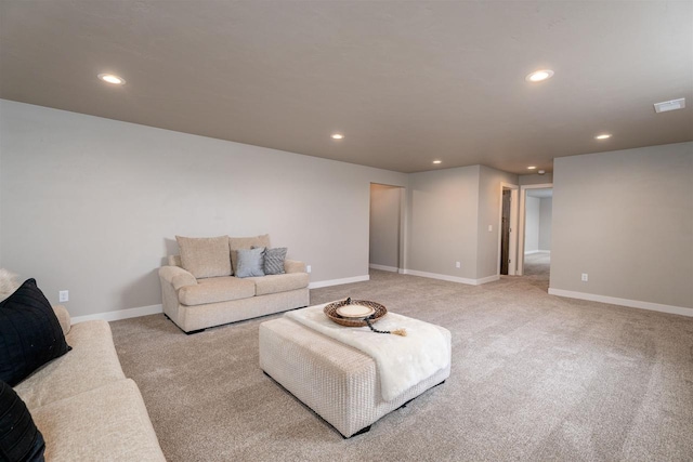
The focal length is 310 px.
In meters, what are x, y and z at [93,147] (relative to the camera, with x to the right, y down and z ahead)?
(-2.86, -0.94, 3.56)

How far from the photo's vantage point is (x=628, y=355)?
2875 millimetres

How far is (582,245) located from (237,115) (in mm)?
5433

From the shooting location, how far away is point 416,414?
77.4 inches

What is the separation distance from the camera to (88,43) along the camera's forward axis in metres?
2.05

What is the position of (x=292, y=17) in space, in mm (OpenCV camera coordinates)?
(-301, -1197, 1766)

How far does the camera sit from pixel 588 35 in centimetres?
186

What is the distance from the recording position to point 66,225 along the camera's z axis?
11.3 ft

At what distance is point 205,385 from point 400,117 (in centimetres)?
302

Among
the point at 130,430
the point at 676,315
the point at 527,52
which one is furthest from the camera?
the point at 676,315

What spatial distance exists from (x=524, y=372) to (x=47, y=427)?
289 cm

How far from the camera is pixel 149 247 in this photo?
12.9 feet

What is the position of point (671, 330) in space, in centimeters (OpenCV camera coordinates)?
(370, 113, 358)

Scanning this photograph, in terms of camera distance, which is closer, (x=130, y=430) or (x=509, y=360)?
(x=130, y=430)

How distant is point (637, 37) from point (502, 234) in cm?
600

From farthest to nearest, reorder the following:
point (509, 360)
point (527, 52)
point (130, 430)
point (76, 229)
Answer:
1. point (76, 229)
2. point (509, 360)
3. point (527, 52)
4. point (130, 430)

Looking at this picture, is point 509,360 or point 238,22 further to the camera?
point 509,360

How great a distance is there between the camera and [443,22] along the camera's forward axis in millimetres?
1767

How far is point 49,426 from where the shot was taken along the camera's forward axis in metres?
1.13

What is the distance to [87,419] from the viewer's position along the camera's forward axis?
45.7 inches

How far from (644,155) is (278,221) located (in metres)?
5.50

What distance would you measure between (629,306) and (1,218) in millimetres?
7797

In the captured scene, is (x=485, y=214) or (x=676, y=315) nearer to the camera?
(x=676, y=315)
